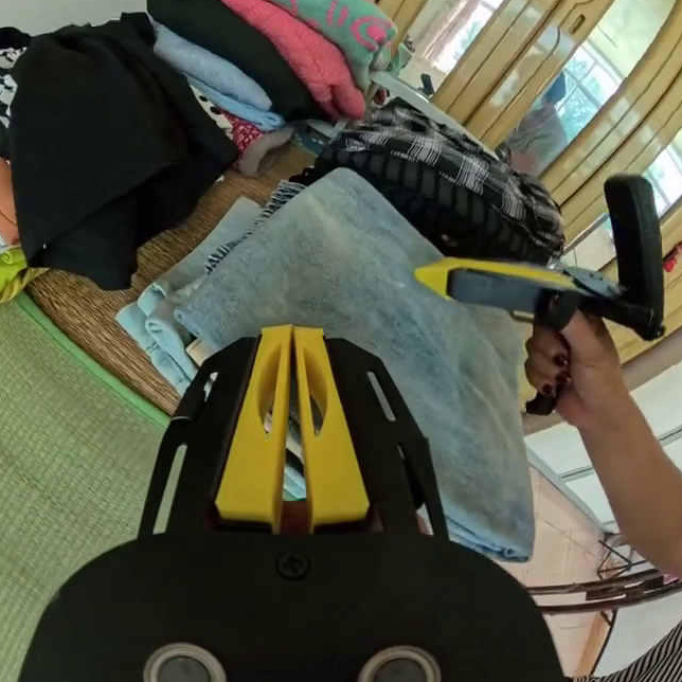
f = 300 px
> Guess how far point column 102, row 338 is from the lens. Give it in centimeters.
21.4 cm
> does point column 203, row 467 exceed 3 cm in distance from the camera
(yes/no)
yes
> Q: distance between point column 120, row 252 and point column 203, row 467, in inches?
7.5 in
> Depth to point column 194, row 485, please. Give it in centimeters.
6.1 cm
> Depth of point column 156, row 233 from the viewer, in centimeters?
24.1 cm
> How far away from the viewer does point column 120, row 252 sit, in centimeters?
17.1 cm
